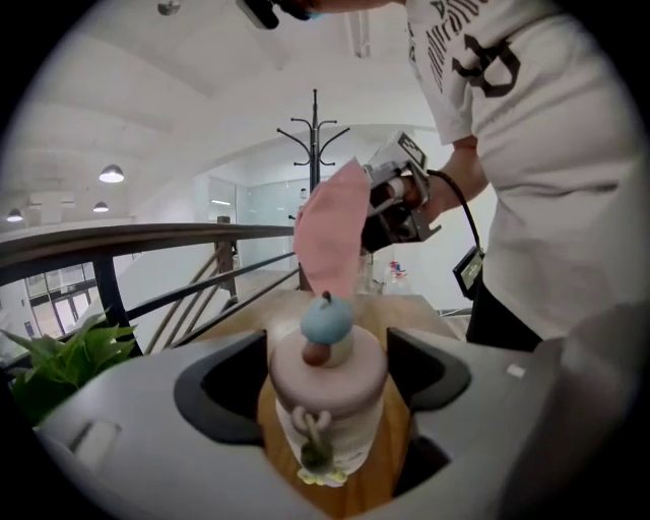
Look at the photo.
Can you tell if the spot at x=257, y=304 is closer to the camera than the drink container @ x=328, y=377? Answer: no
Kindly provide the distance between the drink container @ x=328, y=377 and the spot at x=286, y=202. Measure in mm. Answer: 4011 mm
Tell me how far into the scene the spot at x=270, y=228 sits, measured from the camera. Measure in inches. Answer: 37.1 in
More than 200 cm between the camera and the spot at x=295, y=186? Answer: yes
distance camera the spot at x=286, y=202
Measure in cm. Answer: 366.4 cm
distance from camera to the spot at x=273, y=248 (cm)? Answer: 390.0 cm
